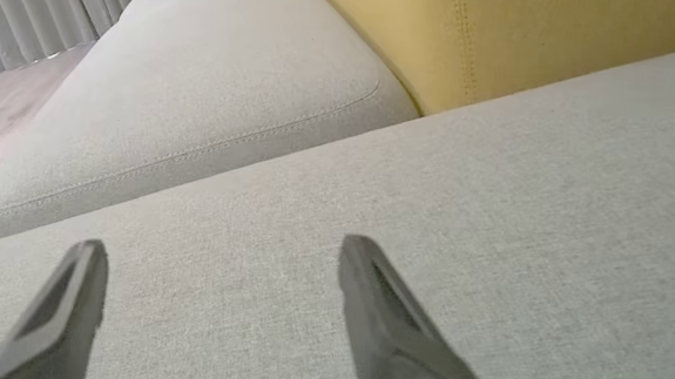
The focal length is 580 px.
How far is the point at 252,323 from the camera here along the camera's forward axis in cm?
26.8

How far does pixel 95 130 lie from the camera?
67.3 centimetres

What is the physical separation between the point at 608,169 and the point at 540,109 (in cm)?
10.5

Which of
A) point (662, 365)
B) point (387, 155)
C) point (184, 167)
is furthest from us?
point (184, 167)

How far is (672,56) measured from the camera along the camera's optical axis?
482 millimetres

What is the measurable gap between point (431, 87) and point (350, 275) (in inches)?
22.12

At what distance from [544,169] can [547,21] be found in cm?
25.5

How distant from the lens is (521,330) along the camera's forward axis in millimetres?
239

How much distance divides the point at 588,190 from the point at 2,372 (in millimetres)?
297

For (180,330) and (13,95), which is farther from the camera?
(13,95)

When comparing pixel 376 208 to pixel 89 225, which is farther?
pixel 89 225

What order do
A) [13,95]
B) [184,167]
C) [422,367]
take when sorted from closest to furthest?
[422,367], [184,167], [13,95]

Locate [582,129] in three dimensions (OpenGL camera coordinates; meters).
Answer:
(0.141, 0.035, -0.378)

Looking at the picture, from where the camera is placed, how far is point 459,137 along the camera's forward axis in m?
0.40

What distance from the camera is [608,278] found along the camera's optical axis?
25.7 centimetres

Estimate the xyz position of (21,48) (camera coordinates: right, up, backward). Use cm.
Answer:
(-205.2, 93.8, -350.9)

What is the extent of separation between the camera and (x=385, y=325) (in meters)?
0.09

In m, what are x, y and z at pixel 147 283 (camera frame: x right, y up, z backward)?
(-0.107, -0.053, -0.314)

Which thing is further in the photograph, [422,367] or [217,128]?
[217,128]

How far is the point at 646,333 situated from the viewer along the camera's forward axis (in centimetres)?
23.0

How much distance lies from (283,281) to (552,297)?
0.12 meters

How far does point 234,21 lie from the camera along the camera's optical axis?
0.97 m

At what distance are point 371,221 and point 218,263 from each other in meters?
0.09
